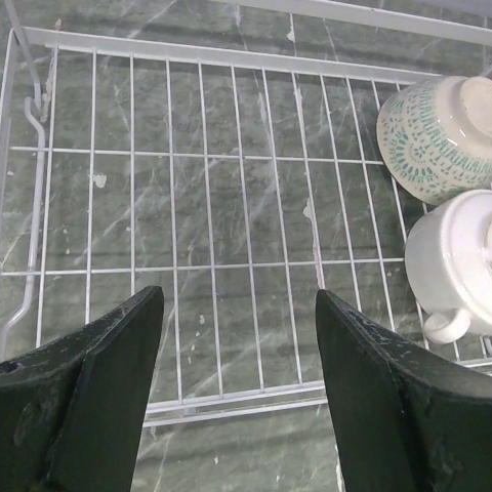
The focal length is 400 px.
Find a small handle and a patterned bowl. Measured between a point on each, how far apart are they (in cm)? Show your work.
Small handle: at (441, 330), depth ≈ 27.1 cm
Patterned bowl: at (445, 128), depth ≈ 29.6 cm
Offset in the image plane ≈ 14.6 cm
Depth offset = 29.6 − 27.1 = 2.5 cm
Straight-line distance = √(offset in the image plane² + depth offset²) = √(14.6² + 2.5²) = 14.8 cm
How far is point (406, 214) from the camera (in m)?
0.382
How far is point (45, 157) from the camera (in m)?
0.308
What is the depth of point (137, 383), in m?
0.119
